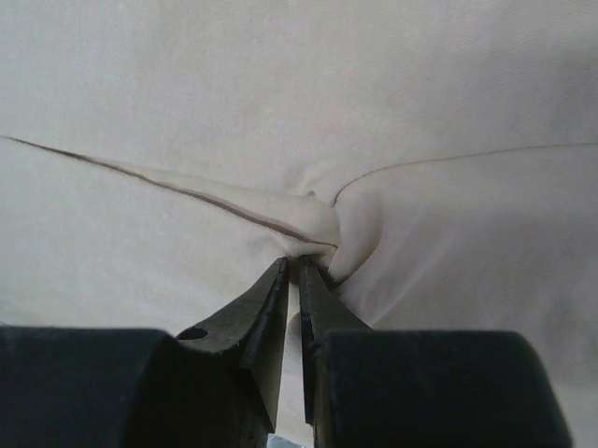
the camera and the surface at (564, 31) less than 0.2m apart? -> Yes
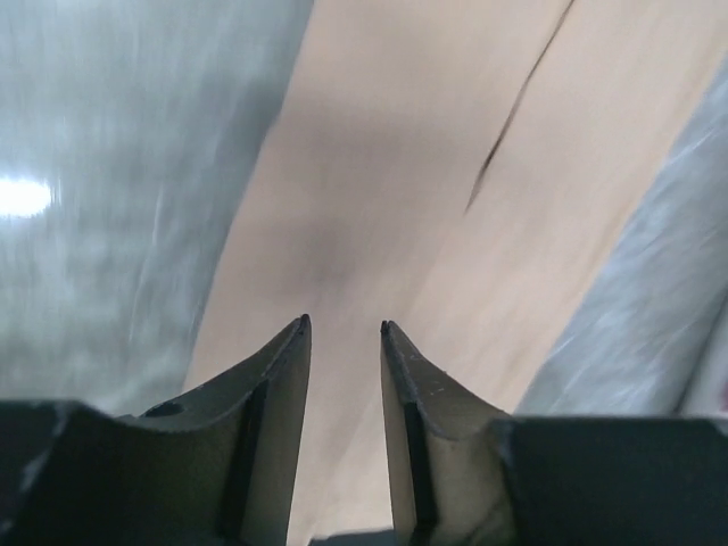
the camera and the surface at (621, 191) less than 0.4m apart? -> Yes
